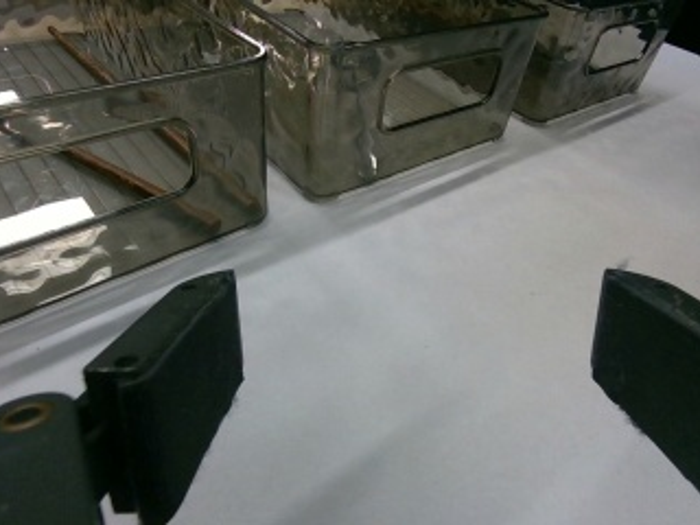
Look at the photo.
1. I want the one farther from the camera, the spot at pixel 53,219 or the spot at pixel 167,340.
spot at pixel 53,219
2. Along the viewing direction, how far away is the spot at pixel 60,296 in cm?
17.7
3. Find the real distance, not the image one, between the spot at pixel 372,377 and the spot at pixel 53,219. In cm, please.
15.5
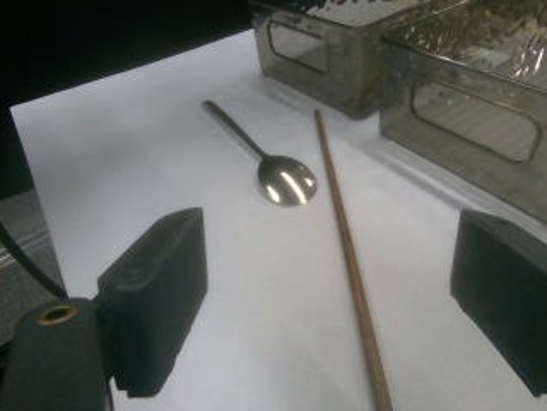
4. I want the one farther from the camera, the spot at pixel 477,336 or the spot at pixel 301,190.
spot at pixel 301,190
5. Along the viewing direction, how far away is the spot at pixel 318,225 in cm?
23.5
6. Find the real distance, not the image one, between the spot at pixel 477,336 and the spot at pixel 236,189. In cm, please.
17.6
